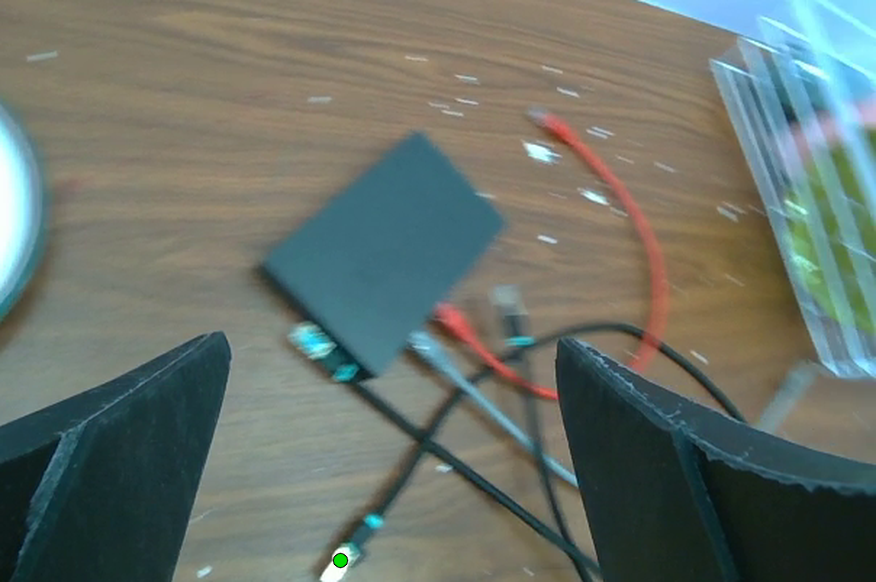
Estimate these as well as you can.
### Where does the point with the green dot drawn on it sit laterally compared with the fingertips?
3.8 cm to the left

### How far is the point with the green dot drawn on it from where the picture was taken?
31.8 cm

